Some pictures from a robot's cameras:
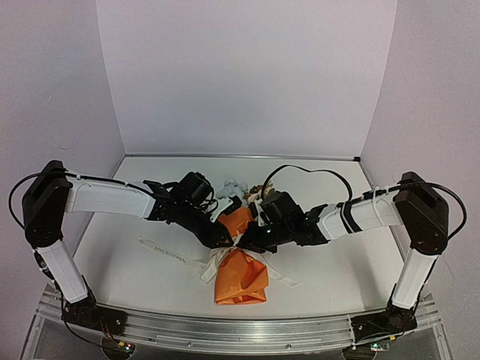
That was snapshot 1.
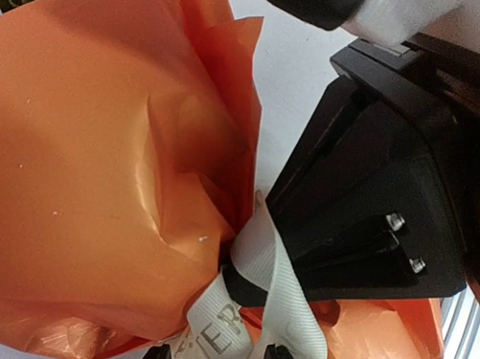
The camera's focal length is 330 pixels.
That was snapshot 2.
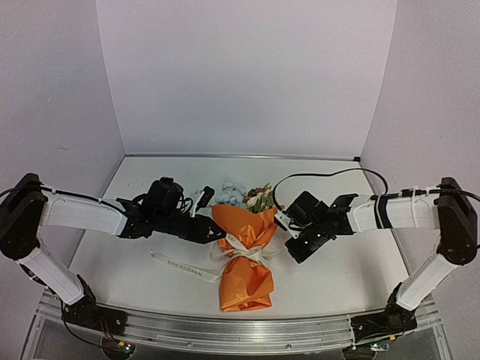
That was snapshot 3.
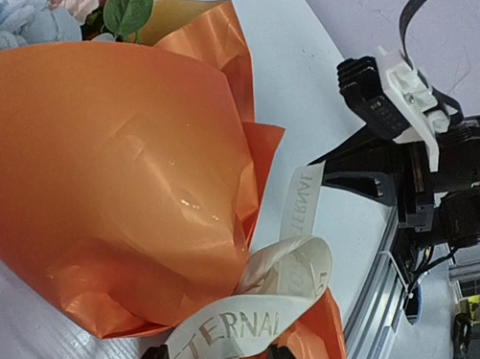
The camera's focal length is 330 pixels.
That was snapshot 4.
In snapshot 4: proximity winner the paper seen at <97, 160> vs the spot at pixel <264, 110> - the paper seen at <97, 160>
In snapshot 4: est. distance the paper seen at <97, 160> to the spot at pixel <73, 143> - 0.4 in
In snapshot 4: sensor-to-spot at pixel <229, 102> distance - 6.4 in
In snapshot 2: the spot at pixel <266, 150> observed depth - 8.1 in
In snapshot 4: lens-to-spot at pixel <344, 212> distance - 15.6 in
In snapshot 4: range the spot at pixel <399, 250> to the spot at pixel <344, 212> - 5.5 in
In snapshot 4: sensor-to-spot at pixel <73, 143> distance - 3.9 in
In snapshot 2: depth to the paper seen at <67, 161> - 2.8 in
